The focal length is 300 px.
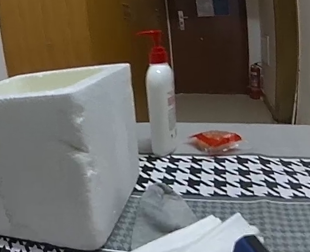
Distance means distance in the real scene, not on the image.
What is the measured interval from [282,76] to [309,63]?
0.993 m

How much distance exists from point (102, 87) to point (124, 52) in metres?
1.802

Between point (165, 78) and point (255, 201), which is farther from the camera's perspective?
point (165, 78)

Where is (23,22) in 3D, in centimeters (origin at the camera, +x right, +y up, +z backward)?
(-71.4, 60.4, -147.9)

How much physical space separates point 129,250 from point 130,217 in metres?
0.057

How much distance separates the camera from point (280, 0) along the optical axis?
92.93 inches

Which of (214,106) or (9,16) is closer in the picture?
(9,16)

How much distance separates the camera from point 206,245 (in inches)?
8.89

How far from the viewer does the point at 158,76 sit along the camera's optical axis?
43.4 cm

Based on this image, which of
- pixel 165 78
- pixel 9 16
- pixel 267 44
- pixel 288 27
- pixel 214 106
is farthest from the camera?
pixel 214 106

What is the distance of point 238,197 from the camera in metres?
0.347

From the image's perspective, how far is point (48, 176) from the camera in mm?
242

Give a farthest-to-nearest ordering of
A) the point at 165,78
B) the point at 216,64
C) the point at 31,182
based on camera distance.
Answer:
the point at 216,64, the point at 165,78, the point at 31,182

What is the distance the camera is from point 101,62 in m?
1.602

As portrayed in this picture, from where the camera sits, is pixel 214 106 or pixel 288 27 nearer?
pixel 288 27

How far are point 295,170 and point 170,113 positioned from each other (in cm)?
20.8

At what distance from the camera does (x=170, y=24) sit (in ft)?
12.170

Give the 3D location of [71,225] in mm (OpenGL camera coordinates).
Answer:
(-76, -92, -255)

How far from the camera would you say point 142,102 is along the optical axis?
2458 mm

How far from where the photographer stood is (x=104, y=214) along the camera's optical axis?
0.872 ft

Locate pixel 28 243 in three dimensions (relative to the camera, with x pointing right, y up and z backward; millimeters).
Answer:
(-133, -126, -277)

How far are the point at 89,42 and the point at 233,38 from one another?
263.9 centimetres

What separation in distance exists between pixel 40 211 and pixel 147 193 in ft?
0.379
